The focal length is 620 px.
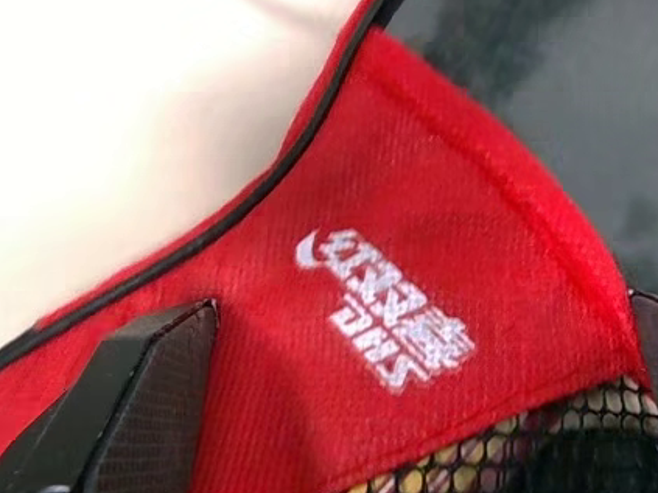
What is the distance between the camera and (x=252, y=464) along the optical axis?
90 millimetres

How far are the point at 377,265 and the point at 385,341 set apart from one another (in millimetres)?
14

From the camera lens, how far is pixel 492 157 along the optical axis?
103 millimetres

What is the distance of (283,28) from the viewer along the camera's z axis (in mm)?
139

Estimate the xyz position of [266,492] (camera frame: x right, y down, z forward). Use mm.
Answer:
(-9, 35, 88)

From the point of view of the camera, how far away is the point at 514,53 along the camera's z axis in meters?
0.125

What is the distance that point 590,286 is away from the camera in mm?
94

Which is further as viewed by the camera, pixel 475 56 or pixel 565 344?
pixel 475 56

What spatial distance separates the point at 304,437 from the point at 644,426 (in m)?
0.051

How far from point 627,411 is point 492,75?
70 millimetres

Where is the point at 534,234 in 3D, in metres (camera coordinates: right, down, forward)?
(0.034, -0.002, 0.099)

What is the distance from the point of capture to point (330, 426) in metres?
0.091

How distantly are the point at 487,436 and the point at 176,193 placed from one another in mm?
77

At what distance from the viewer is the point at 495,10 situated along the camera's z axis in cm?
12.8

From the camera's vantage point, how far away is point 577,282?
0.095m

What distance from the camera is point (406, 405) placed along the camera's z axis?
0.091 m

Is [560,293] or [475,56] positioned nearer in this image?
[560,293]

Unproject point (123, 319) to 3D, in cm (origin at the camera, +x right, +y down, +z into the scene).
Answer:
(-3.6, 1.3, 10.8)

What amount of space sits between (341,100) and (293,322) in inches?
1.79

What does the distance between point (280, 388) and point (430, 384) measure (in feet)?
0.076

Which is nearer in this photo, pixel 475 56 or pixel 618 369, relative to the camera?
pixel 618 369
